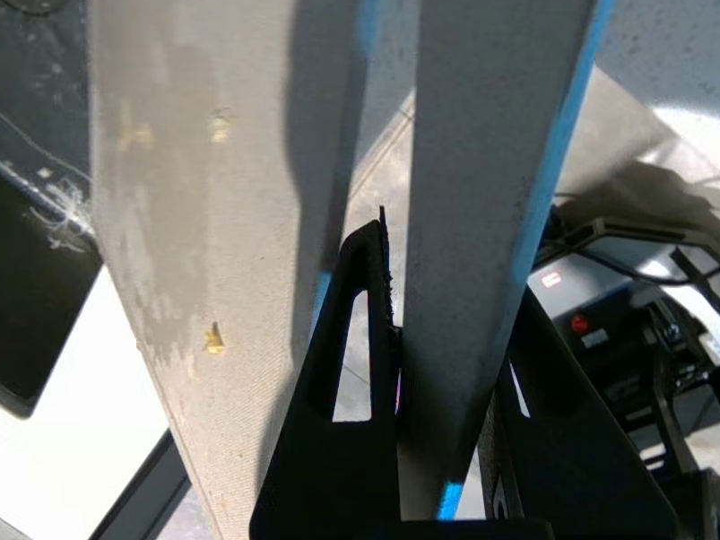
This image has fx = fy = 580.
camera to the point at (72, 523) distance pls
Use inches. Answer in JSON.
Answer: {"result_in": 21.3}
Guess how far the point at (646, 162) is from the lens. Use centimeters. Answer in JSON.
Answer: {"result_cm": 100.2}
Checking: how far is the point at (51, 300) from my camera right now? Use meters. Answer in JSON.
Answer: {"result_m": 0.611}
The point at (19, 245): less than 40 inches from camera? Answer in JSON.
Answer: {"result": true}
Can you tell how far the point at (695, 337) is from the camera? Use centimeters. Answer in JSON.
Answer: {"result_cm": 95.8}
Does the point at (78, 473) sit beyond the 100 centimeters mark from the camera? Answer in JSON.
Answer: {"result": false}
